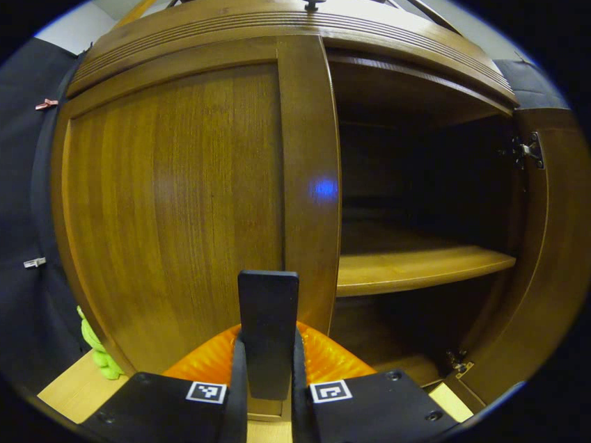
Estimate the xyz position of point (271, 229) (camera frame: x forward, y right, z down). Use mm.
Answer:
(140, -15, 6)

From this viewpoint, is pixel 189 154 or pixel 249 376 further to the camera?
pixel 189 154

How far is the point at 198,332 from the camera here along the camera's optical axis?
160mm

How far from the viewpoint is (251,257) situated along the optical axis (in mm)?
144

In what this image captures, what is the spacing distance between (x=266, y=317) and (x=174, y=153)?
0.429 feet

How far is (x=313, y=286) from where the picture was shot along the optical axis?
141 millimetres

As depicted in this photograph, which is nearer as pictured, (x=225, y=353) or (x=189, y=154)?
(x=225, y=353)

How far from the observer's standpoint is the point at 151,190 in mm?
134

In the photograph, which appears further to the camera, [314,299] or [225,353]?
[314,299]

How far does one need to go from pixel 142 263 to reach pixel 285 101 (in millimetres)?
171

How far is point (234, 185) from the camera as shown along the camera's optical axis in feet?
0.441

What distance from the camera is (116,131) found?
12.2 centimetres

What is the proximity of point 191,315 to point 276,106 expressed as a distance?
190 mm

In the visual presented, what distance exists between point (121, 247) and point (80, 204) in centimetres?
6.9

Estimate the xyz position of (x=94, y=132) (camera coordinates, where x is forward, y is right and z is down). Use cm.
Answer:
(11.9, -17.2, -9.2)

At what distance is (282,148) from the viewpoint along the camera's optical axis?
0.421ft

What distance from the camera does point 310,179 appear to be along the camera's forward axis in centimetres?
12.8

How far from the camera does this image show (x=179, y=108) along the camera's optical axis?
12.2cm

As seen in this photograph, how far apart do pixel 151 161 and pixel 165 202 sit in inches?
1.42

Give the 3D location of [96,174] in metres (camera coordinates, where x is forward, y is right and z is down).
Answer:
(0.128, -0.166, -0.047)

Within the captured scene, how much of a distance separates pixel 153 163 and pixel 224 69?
9.3 centimetres
